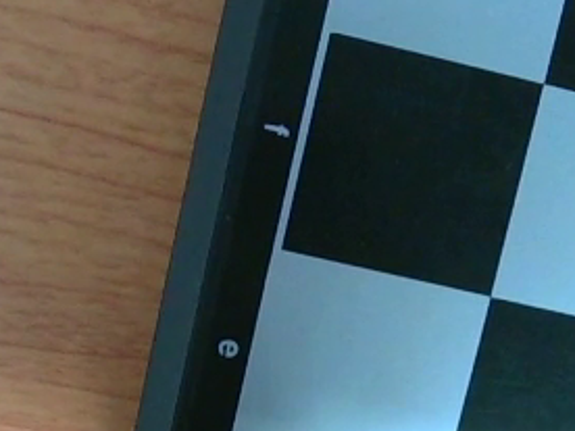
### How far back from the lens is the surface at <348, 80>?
roughly 11.8 cm

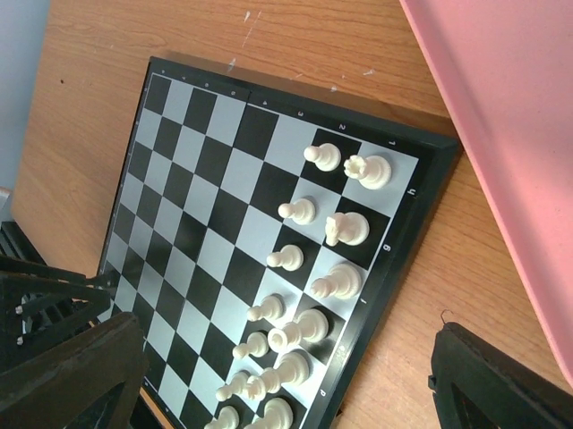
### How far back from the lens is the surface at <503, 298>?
roughly 16.6 cm

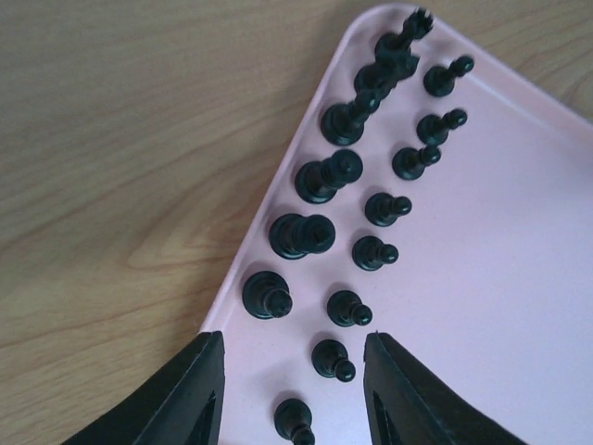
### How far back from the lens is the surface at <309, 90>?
roughly 16.6 cm

